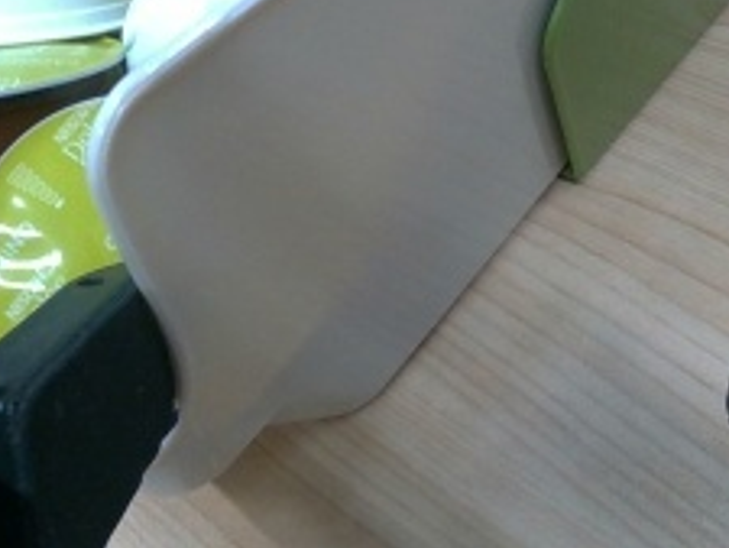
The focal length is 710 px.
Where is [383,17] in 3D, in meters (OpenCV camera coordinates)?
(0.003, -0.034, 0.094)

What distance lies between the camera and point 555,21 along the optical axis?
13.5cm

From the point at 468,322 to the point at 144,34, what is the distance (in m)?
0.100

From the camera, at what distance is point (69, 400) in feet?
0.221

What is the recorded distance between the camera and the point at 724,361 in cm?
16.5

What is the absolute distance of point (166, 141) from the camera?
68mm

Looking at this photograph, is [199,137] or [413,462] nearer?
[199,137]

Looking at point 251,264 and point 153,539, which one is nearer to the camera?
point 251,264

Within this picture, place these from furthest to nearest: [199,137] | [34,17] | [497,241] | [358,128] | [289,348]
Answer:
1. [497,241]
2. [34,17]
3. [289,348]
4. [358,128]
5. [199,137]

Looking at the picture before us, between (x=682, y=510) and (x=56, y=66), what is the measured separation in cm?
14.7

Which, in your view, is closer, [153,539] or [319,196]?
[319,196]

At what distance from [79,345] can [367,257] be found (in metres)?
0.068

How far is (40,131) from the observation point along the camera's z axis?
0.100 meters

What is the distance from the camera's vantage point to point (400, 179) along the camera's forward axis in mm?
124

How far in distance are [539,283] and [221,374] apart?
11.0cm

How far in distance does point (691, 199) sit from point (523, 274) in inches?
2.13

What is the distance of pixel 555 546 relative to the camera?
0.146 meters

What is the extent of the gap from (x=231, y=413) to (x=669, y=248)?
13.3cm

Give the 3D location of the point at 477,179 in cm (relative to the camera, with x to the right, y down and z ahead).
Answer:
(2.5, -2.0, 15.2)

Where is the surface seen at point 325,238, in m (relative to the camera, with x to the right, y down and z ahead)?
(-0.006, -0.005, 0.105)

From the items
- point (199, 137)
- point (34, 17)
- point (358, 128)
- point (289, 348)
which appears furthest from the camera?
point (34, 17)

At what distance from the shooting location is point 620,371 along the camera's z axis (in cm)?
16.7

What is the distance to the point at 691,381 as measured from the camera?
6.42 inches
